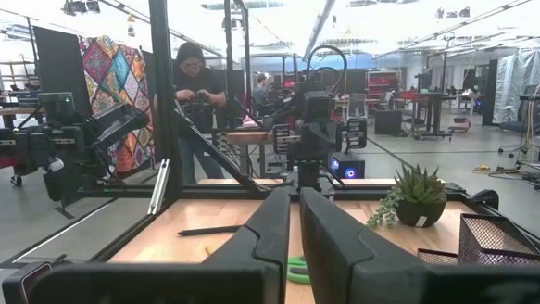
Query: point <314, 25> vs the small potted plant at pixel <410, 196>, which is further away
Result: Point <314, 25>.
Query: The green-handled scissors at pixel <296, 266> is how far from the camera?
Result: ~1.5 ft.
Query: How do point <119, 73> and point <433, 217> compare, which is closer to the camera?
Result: Point <433, 217>.
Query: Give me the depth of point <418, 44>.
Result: ~15.1 ft.
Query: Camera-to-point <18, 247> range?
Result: ~7.1 ft.
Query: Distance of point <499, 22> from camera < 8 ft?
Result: No.
